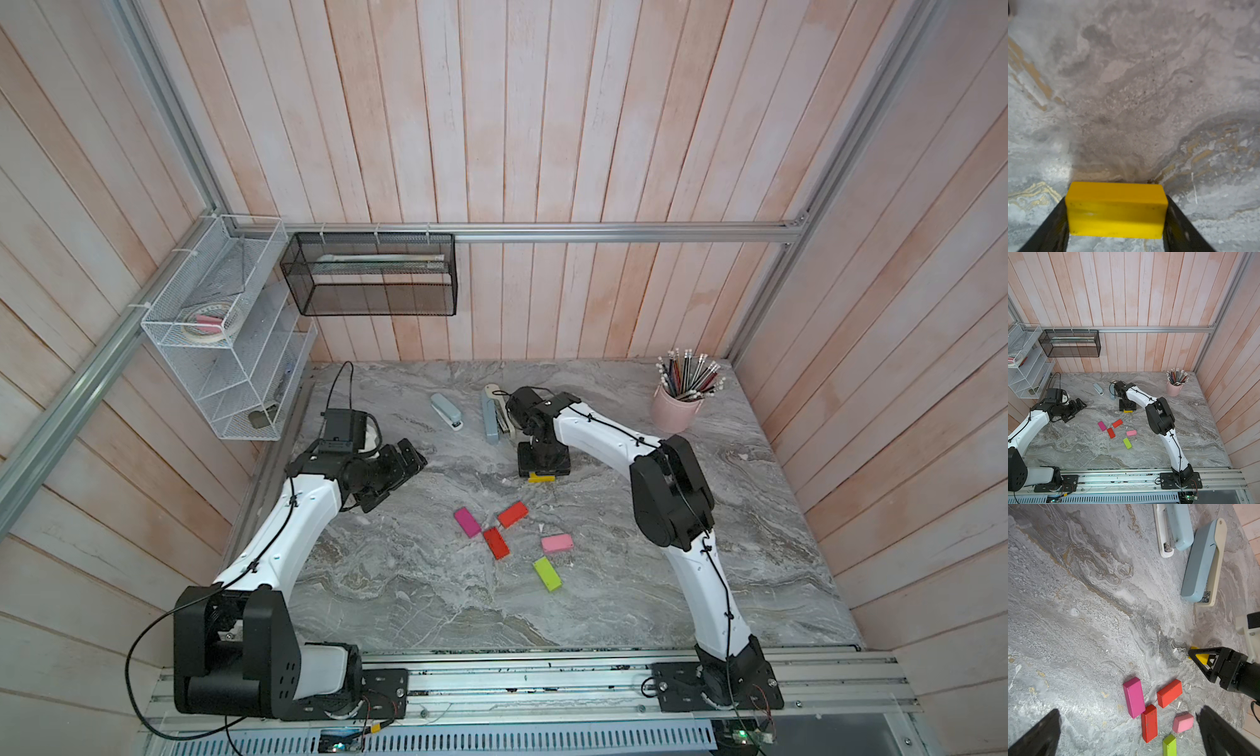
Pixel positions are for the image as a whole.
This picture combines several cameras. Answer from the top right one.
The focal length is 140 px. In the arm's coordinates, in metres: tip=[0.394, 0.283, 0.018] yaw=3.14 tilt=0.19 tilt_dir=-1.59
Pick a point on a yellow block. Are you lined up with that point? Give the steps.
Yellow block: pixel (1116, 209)
Where the gripper would land: (1117, 204)
Offset right in the picture ≈ 0.000 m
Offset up in the picture ≈ 0.010 m (measured in the arm's xy plane; from this camera angle, the point appears below the landing spot)
Picture right, in the arm's axes = (cos(yaw), sin(yaw)) = (cos(3.14), sin(3.14)) = (-1.000, 0.002)
Picture up, in the arm's axes = (-sin(yaw), cos(yaw)) = (-0.002, -1.000)
Move = offset right · picture right + offset up · picture up = 0.000 · (-1.000, 0.002) + 0.010 · (-0.002, -1.000) = (0.000, -0.010) m
Goal = tip + move = (0.394, 0.283) + (0.000, -0.010) = (0.394, 0.273) m
Length of the move = √(0.000² + (-0.010)²) = 0.010 m
Lined up (within 0.02 m)? 0.010 < 0.02, so yes
